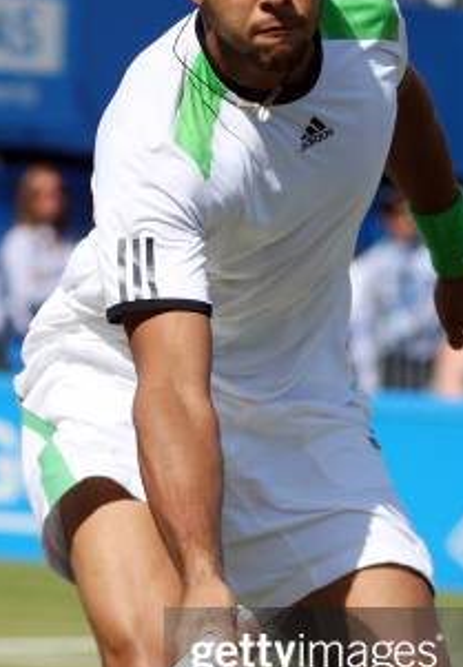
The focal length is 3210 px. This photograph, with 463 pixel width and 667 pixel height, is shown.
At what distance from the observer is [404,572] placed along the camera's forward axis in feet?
21.8

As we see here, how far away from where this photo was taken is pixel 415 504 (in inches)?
719

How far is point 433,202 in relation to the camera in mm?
7188

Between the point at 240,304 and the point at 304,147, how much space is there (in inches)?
15.2

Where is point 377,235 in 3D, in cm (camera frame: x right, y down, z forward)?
(115, -77, 2529)

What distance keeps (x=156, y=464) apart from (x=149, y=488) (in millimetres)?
48

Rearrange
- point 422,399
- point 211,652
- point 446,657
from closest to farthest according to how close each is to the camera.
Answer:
point 211,652 < point 446,657 < point 422,399

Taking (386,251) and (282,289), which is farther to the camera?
(386,251)

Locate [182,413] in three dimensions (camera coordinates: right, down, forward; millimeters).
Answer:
(-88, 144, 5788)

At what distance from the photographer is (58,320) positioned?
6.85 m

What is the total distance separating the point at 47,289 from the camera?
74.3ft

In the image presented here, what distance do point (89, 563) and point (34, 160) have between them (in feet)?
60.8

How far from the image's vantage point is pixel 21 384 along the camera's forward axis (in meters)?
6.96

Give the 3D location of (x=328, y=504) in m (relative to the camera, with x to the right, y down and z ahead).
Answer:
(0.21, 0.36, 6.74)

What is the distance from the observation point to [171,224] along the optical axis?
602 centimetres

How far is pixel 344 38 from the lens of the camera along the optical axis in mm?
6501

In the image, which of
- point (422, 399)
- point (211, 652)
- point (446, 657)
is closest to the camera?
point (211, 652)

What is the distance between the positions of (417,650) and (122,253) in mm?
1059

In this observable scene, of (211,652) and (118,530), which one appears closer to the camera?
(211,652)

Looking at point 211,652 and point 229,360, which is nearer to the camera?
point 211,652

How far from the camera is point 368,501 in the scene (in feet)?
22.3

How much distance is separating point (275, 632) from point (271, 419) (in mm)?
503

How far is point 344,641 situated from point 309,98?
1.11m
